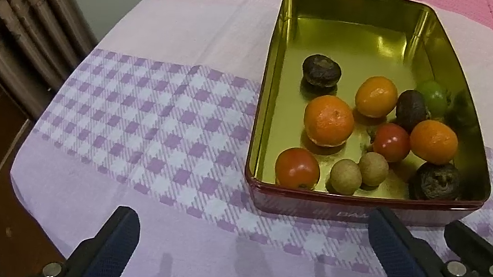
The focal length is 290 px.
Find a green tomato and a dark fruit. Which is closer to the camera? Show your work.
Green tomato: pixel (436, 96), depth ≈ 21.2 cm
Dark fruit: pixel (320, 71), depth ≈ 24.3 cm
Depths: 21.2 < 24.3
Answer: green tomato
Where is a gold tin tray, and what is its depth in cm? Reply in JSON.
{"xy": [371, 34], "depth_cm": 30.1}
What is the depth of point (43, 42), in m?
0.781
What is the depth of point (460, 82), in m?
0.202
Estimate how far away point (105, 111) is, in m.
0.268
